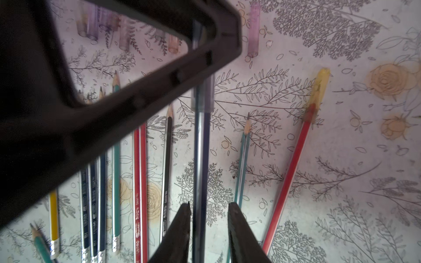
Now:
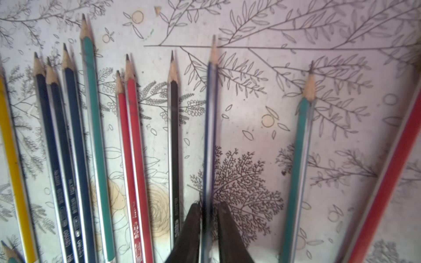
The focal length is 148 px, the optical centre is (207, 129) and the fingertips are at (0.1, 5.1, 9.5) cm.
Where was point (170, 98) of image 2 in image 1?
[167, 126]
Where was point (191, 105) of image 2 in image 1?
[180, 131]
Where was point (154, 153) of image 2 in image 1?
[154, 161]
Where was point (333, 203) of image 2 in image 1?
[262, 197]
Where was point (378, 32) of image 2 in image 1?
[283, 99]
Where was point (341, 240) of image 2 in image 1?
[266, 220]
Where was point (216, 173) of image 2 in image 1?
[193, 176]
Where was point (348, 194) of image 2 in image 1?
[270, 191]
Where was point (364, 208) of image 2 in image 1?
[278, 200]
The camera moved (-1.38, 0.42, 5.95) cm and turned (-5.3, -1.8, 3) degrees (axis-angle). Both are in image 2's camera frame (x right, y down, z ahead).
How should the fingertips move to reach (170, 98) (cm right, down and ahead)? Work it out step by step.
Same point in image 1: (167, 126)
Lens distortion: small
Without the rotation = (167, 126) rotated by (5.3, 1.8, -3) degrees = (171, 114)
Shift in y = 114 - 98 = 16 px
Pixels from centre = 114 - 129 = -15 px
Depth = (focal length * move down - pixels from centre * move ahead) / shift = (148 * 0.42 - (-15) * 5.95) / 16 = (62.16 - (-89.25)) / 16 = 151.41 / 16 = 9.5 cm
Right of the camera = (x - centre x) * depth / focal length = (170 - 207) * 9.5 / 148 = -2.4 cm
Down from the camera = (y - centre y) * depth / focal length = (98 - 129) * 9.5 / 148 = -2.0 cm
Offset = (right, down, depth) - fingertips = (-2.4, -2.0, 9.5) - (0.1, 5.1, 9.5) = (-2.5, -7.1, 0.0) cm
Between the fingers? no
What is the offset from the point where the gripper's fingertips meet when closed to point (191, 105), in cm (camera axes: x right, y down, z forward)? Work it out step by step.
Same point in image 1: (180, 131)
Lens distortion: small, but non-square pixels can throw off triangulation
Estimated depth ~ 9.8 cm
Right of the camera = (x - centre x) * depth / focal length = (191 - 207) * 9.8 / 148 = -1.1 cm
Down from the camera = (y - centre y) * depth / focal length = (105 - 129) * 9.8 / 148 = -1.6 cm
Offset = (right, down, depth) - fingertips = (-1.1, -1.6, 9.8) - (0.1, 5.1, 9.5) = (-1.2, -6.7, 0.3) cm
Between the fingers? no
